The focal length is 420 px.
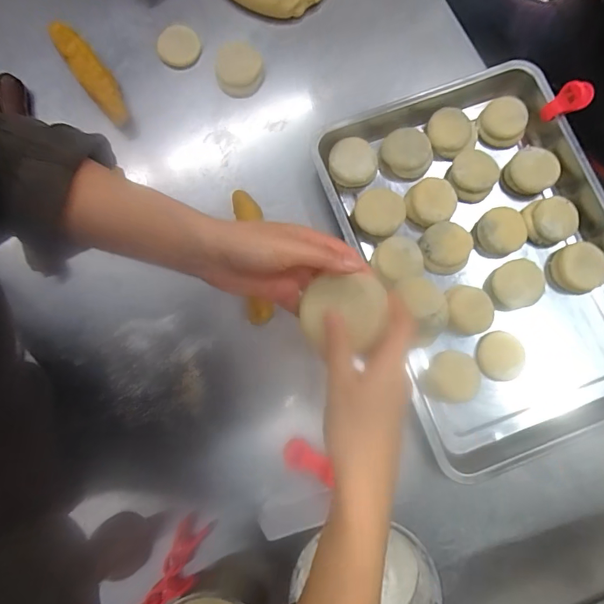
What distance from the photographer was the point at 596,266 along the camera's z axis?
56.4 centimetres

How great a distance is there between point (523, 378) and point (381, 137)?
0.385 meters

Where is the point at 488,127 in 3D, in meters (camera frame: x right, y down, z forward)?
(0.265, -0.249, 0.605)

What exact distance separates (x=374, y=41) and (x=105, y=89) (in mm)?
404

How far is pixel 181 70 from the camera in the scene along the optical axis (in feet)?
2.086

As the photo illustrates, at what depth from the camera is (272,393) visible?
0.556m

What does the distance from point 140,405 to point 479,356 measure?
0.451 m

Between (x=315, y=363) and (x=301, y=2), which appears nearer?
(x=315, y=363)

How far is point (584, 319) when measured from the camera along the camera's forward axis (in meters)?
0.577

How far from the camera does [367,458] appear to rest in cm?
27.1

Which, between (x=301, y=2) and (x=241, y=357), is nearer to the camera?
(x=241, y=357)

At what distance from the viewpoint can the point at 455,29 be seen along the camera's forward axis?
2.078 feet

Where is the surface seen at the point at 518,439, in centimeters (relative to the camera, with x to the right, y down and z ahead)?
(27.1, 17.2, 53.2)

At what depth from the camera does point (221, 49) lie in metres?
0.664

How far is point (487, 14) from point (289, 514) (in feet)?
3.131

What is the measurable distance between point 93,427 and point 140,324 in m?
0.146

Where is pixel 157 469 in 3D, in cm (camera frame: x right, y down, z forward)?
(-18.8, 21.9, 55.6)

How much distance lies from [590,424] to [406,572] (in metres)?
0.288

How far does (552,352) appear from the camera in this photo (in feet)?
1.875

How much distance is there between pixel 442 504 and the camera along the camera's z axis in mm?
527

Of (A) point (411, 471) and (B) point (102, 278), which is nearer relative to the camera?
(A) point (411, 471)
